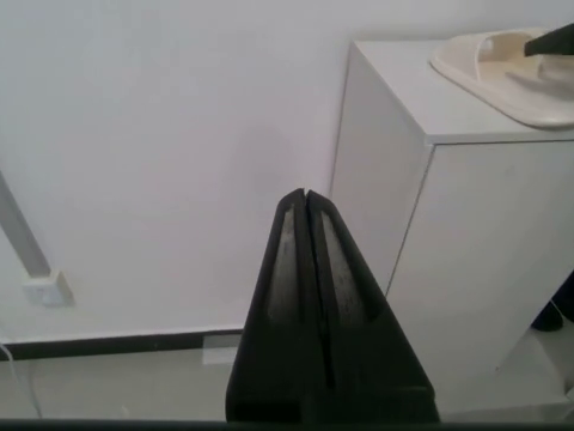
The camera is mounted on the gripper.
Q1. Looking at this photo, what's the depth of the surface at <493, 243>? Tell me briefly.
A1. Approximately 16.6 inches.

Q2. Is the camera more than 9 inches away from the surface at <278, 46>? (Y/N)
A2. Y.

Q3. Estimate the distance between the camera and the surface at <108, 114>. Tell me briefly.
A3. About 21.7 inches from the camera.

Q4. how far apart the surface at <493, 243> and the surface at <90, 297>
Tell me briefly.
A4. Close to 29.4 inches.

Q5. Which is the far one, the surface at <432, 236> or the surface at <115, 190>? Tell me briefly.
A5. I think the surface at <115, 190>.

